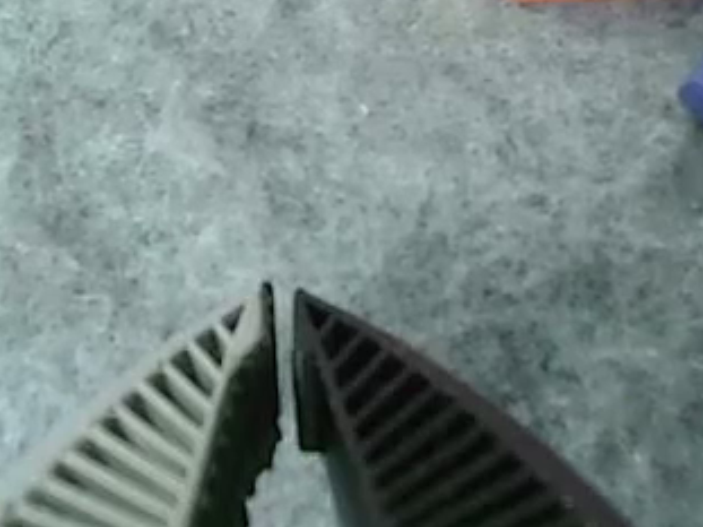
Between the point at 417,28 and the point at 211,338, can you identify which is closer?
the point at 211,338

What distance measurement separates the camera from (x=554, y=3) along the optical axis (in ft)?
0.50

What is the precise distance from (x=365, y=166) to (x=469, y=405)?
2.21 inches

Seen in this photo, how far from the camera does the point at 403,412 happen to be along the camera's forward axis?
0.345ft

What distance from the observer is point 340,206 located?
151 mm

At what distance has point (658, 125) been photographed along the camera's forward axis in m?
0.15

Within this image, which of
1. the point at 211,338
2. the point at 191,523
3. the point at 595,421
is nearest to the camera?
the point at 191,523

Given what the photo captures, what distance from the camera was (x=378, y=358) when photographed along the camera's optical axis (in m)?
0.11

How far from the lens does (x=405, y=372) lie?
0.363 ft

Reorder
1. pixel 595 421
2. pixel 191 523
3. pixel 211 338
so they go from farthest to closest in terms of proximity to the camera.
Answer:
pixel 595 421 > pixel 211 338 > pixel 191 523

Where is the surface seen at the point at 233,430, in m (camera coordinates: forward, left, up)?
(0.108, 0.012, -0.017)

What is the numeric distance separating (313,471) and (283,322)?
21 mm

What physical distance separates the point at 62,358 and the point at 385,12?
7.1 centimetres

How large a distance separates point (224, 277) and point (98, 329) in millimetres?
20

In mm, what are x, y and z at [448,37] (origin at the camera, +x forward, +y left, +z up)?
(153, -15, 34)

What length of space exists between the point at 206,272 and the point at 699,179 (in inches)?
2.88

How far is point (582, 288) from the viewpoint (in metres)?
0.15

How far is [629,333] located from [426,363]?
0.04 metres

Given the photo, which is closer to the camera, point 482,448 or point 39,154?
point 482,448

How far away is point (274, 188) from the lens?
15.3 cm

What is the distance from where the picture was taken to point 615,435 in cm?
14.2

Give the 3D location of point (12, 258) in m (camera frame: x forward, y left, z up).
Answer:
(0.155, 0.051, 0.001)

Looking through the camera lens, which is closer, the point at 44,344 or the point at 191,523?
the point at 191,523
